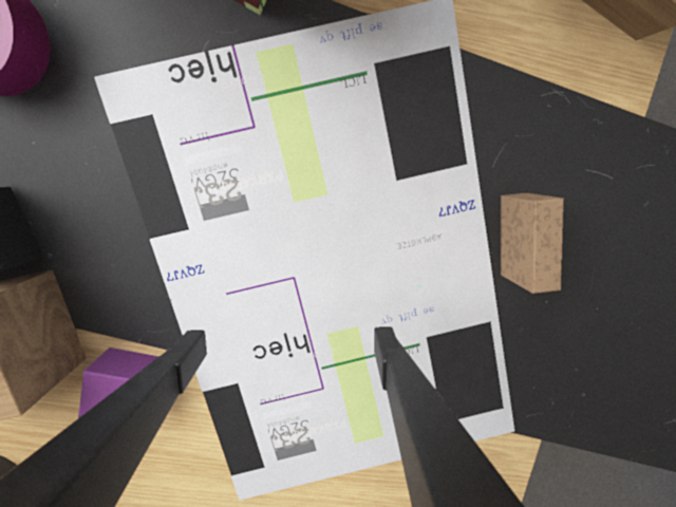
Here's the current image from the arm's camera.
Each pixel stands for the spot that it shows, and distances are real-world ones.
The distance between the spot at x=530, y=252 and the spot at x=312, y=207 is 13.2 centimetres.
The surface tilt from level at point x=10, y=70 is 89 degrees.
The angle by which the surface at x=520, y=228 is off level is 90 degrees.
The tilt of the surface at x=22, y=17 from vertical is 1 degree.
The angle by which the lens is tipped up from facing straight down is 13 degrees.
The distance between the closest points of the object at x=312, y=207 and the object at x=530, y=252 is 0.6 centimetres.
